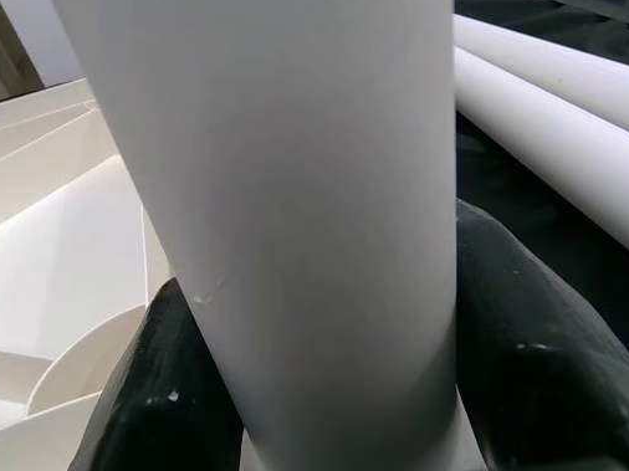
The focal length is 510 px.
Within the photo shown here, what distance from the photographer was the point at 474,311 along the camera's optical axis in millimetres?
63

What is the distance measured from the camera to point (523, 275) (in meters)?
0.07

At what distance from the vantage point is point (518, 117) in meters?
0.26

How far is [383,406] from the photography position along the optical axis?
0.06 meters

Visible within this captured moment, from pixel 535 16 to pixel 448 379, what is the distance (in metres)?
0.50

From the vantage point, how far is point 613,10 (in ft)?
1.52

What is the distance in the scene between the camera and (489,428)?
0.07m

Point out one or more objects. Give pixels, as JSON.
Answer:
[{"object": "leg", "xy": [285, 163]}]

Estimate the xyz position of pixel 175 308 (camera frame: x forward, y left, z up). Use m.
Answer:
(0.068, 0.019, -0.010)

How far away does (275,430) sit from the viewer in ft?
0.22

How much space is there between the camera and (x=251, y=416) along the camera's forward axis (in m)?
0.07

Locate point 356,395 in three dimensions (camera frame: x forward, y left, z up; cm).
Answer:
(6.2, -0.5, -1.9)

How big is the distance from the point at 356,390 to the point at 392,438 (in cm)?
1.1
